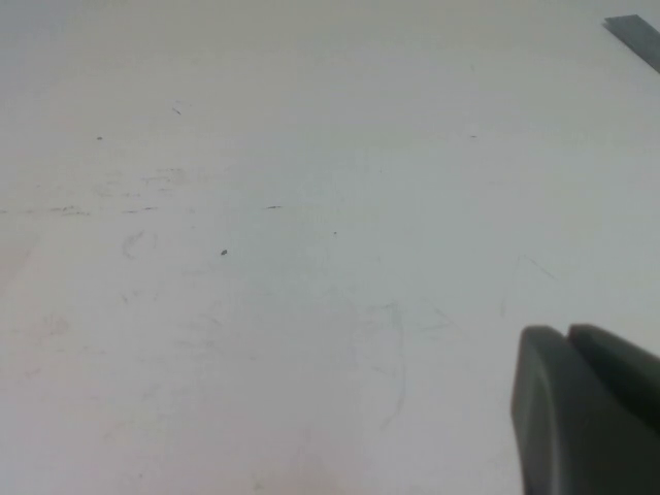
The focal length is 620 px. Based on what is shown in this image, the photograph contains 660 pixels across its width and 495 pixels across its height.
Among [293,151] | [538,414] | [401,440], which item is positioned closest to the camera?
[538,414]

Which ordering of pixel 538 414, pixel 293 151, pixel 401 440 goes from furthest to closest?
pixel 293 151, pixel 401 440, pixel 538 414

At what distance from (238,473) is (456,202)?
0.643 ft

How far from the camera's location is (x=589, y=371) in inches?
3.84

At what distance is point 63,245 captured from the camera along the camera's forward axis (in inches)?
13.60

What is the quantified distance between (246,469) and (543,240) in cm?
19.1

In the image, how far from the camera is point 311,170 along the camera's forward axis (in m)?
0.389

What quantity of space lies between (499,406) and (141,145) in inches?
11.38

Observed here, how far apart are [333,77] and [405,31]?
0.097 meters

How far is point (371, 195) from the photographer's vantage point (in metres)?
0.367

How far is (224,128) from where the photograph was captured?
43.2cm

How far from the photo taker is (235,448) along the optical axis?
246mm

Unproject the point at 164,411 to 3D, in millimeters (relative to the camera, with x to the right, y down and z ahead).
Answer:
(-69, 64, 265)

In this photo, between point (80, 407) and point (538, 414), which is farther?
point (80, 407)

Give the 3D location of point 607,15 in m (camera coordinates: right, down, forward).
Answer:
(0.232, -0.204, 0.524)

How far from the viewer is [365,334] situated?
11.34 inches

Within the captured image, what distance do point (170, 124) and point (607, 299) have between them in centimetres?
30.5

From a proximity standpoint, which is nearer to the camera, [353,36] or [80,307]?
[80,307]

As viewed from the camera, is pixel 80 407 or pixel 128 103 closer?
pixel 80 407

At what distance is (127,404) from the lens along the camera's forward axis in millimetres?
269

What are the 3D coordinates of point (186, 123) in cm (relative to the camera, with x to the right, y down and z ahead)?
(-10.0, -9.7, 44.2)

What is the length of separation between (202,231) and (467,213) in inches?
5.81

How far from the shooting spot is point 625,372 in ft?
0.321
